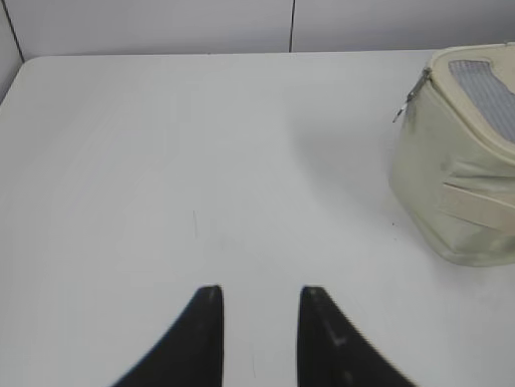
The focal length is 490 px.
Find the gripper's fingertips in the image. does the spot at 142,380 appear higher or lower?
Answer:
The spot at 142,380 is lower in the image.
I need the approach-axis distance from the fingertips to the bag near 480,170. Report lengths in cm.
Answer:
Approx. 25.3 cm.
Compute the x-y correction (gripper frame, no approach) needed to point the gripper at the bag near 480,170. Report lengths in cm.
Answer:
It's 17.0 cm right and 4.6 cm down in the gripper's frame.
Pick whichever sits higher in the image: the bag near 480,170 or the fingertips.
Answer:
In the image, the bag near 480,170 appears higher than the fingertips.
